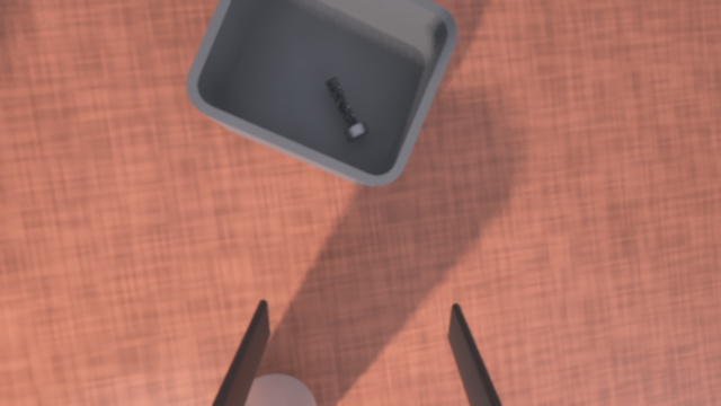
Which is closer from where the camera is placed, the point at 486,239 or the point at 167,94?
the point at 167,94

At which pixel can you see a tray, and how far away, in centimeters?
(294, 63), 21.3 centimeters

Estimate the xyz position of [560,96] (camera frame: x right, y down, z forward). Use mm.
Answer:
(138, -73, 236)

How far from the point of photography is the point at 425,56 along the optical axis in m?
0.22

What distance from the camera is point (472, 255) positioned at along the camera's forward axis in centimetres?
23.3

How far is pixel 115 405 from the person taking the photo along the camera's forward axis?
211 millimetres

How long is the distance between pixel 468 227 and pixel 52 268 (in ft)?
0.85

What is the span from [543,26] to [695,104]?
128 mm

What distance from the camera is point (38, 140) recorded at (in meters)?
0.20

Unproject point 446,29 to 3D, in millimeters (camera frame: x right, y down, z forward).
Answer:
(46, -92, 181)

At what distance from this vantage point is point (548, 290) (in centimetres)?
24.0

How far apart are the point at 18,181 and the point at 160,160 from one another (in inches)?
3.14

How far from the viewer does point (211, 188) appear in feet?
0.70

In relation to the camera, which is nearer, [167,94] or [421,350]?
[167,94]

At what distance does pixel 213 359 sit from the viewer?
0.22 meters

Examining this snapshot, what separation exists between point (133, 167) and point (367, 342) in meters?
0.18

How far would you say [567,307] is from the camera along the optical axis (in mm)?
242

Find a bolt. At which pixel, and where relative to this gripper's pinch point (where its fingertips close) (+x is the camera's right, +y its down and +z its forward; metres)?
(346, 112), offset (-0.008, -0.097, 0.083)
